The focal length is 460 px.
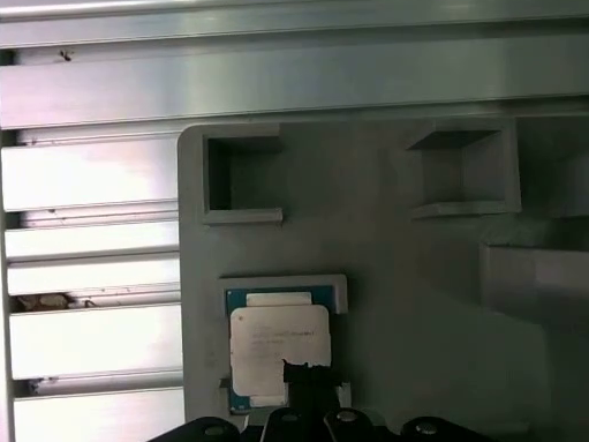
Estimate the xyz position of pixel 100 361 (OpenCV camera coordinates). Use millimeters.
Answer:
(-92, 67, 215)

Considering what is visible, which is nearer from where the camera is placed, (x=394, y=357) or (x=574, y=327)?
(x=574, y=327)

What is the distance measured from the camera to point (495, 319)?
21.8 centimetres

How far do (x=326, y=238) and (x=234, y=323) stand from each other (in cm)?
5.7

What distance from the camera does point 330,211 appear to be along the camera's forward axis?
0.703 feet

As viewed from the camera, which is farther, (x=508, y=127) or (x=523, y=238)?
(x=523, y=238)

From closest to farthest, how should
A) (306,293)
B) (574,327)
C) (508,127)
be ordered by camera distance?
(574,327) < (508,127) < (306,293)

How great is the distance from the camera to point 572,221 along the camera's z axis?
0.221m

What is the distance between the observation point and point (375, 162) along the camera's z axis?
0.707 ft

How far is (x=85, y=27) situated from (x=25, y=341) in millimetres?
154

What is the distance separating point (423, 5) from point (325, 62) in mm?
58

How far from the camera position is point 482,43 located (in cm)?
22.6

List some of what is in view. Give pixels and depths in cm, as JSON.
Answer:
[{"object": "cpu", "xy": [278, 349], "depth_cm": 19.8}, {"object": "grey tray", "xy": [422, 309], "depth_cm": 21.6}]

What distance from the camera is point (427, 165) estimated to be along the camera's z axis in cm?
21.6

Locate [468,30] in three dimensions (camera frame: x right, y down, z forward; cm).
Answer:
(8.7, -9.5, 22.7)

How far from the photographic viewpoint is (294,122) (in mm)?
215

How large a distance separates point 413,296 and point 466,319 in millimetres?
28

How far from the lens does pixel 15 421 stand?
0.211 m
